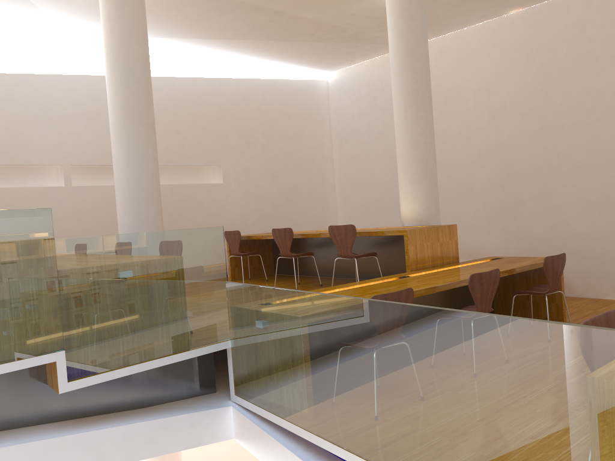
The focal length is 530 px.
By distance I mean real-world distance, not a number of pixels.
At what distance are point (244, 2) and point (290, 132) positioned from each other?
291 centimetres

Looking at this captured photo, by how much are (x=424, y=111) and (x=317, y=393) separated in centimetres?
382

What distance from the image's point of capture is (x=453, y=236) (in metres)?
5.27

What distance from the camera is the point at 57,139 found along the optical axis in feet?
21.0

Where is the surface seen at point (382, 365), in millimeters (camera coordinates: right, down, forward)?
(332, 602, 2367)

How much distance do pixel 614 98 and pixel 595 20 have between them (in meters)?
0.89

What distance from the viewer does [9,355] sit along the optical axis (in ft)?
8.78

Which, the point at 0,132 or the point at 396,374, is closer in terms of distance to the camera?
the point at 396,374

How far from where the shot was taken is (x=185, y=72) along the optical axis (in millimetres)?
7626

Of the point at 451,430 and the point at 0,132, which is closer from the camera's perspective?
the point at 451,430

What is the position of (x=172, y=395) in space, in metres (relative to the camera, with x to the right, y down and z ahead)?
(-0.90, 1.10, 3.56)

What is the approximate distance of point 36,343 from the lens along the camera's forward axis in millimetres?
2766

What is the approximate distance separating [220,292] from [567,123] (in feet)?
15.5

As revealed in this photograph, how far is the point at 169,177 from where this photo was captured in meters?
7.52

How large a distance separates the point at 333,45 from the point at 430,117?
246cm

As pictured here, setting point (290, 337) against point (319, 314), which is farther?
point (290, 337)

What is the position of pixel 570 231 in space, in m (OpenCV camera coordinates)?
(3.06, 0.01, 6.21)

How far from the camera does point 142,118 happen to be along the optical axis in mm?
5096

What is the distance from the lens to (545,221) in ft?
21.1

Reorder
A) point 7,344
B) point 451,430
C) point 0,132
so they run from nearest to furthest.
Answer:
point 451,430 < point 7,344 < point 0,132

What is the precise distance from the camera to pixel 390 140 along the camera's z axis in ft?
26.9

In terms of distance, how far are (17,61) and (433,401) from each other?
6269mm

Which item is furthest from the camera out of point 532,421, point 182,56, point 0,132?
point 182,56
